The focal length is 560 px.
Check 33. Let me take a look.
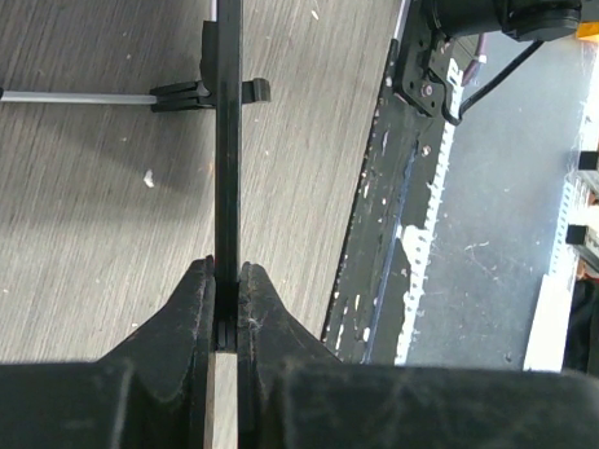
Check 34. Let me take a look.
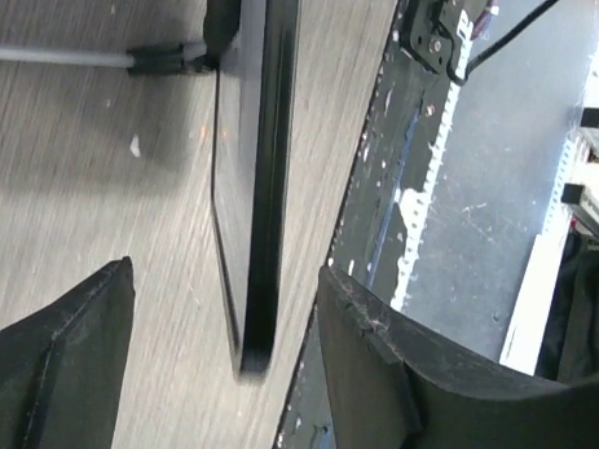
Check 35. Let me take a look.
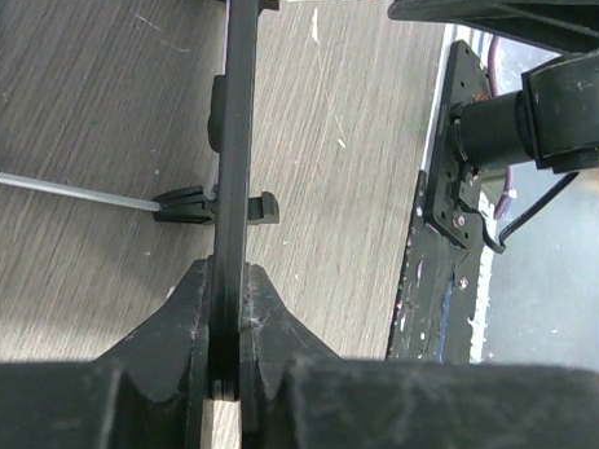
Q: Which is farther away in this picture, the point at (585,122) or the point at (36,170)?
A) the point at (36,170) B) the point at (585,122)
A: B)
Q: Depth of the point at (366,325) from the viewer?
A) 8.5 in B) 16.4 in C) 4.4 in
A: B)
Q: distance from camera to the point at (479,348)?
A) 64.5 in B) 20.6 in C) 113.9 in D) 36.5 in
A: B)
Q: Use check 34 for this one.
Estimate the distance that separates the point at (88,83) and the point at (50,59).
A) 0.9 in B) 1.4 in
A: A)
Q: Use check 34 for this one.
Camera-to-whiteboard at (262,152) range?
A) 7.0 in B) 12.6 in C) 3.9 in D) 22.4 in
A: C)
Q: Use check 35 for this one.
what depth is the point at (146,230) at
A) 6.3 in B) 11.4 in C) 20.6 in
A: B)
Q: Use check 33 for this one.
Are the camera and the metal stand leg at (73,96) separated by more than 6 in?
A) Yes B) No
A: A)
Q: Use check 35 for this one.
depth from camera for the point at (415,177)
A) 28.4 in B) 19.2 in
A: B)
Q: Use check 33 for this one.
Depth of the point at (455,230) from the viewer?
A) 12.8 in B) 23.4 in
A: B)
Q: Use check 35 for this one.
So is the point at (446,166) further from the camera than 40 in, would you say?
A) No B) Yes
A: A)
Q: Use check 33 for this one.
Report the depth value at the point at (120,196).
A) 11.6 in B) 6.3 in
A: A)
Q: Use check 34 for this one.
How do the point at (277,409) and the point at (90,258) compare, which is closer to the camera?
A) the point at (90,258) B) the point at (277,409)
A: A)
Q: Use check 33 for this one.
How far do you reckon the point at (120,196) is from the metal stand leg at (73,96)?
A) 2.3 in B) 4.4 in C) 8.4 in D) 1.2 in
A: A)
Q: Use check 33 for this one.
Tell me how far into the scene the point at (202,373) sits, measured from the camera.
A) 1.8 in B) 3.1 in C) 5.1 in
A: B)
